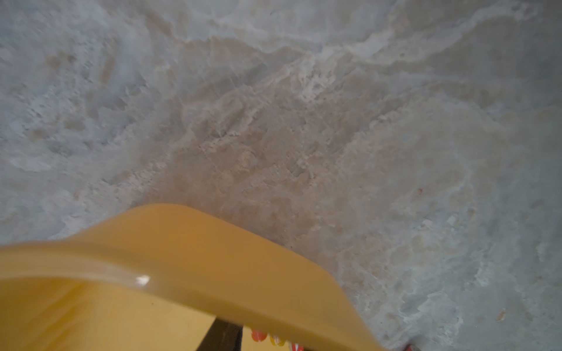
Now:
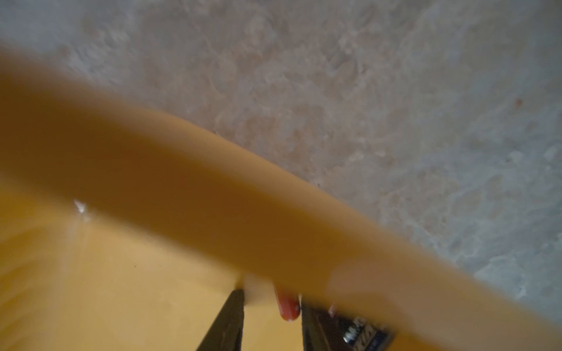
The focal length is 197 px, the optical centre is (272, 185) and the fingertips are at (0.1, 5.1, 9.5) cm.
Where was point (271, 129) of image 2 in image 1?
[256, 213]
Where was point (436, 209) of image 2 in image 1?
[378, 260]
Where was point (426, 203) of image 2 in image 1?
[370, 256]
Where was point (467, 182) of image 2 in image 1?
[397, 241]
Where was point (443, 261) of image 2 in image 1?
[391, 298]
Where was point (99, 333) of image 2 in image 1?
out of view
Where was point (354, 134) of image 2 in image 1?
[312, 214]
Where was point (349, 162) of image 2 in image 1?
[311, 231]
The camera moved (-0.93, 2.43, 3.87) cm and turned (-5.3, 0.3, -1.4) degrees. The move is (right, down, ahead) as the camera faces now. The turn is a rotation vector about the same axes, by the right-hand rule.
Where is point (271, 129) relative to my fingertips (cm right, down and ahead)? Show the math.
Same point in image 1: (256, 213)
Lens distortion: small, but non-square pixels can throw off triangulation
Depth by eye ~ 7.6 cm
Right of the camera ~ 0.0 cm
Down from the camera ~ -2.0 cm
From the fingertips = (right, down, depth) - fingertips = (0.0, -2.0, 7.6) - (0.1, 5.1, 9.5) = (-0.1, -7.1, -1.9) cm
Between the fingers? no
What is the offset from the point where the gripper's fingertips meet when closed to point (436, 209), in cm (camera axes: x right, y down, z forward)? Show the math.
Same point in image 1: (378, 260)
Lens distortion: small
Without the rotation = (378, 260) rotated by (5.3, -0.3, 1.4) degrees = (372, 242)
Parallax in x = 372 - 436 = -64 px
Pixels from centre = 372 - 272 = 100 px
Depth = (focal length * move right - pixels from centre * move ahead) / parallax = (197 * (-0.93) - 100 * 3.87) / (-64) = (-183.21 - 387) / (-64) = -570.21 / (-64) = 8.9 cm
Right of the camera = (x - centre x) * depth / focal length = (436 - 272) * 8.9 / 197 = 7.4 cm
Down from the camera = (y - centre y) * depth / focal length = (209 - 185) * 8.9 / 197 = 1.1 cm
From the fingertips = (right, down, depth) - fingertips = (7.4, 1.1, 8.9) - (0.1, 5.1, 9.5) = (7.3, -4.0, -0.6) cm
Between the fingers? no
